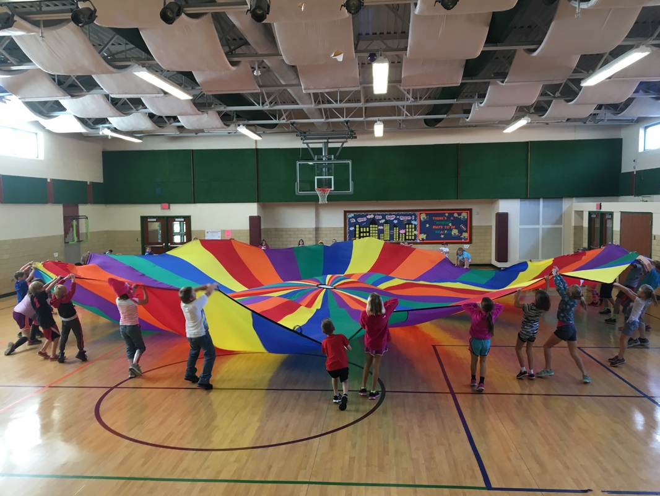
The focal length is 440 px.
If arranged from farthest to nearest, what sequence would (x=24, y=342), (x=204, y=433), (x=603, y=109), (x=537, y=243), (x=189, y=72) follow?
1. (x=537, y=243)
2. (x=603, y=109)
3. (x=189, y=72)
4. (x=24, y=342)
5. (x=204, y=433)

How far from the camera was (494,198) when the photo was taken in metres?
13.7

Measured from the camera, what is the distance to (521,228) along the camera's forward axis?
13.6 m

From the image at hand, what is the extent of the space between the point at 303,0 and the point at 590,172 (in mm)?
11721

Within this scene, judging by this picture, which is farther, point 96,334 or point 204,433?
point 96,334

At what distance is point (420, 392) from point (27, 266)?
6133mm

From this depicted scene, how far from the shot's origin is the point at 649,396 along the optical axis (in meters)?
4.63

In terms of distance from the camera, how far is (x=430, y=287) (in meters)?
6.64

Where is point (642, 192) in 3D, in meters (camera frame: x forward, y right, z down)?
(11.69, 8.32, -1.47)

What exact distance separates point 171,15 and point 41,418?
14.8 ft

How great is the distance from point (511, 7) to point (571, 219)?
10.3m

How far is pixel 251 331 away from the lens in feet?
16.4

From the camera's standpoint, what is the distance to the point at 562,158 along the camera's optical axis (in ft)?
43.5

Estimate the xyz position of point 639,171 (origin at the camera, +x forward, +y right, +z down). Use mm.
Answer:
(11859, 8361, -2063)

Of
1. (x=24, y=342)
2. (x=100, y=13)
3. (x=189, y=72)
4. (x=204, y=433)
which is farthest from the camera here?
(x=189, y=72)

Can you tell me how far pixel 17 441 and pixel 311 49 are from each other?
5.49 metres

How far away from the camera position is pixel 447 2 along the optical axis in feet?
15.5

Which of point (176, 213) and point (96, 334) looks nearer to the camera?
point (96, 334)

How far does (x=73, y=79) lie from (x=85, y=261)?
12.3 feet

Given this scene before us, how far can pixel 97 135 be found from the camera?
12.9m

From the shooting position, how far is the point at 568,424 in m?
4.06

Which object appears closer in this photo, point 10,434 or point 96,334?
point 10,434

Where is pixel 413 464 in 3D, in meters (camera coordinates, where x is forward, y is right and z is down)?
(3.48, 0.66, 1.71)
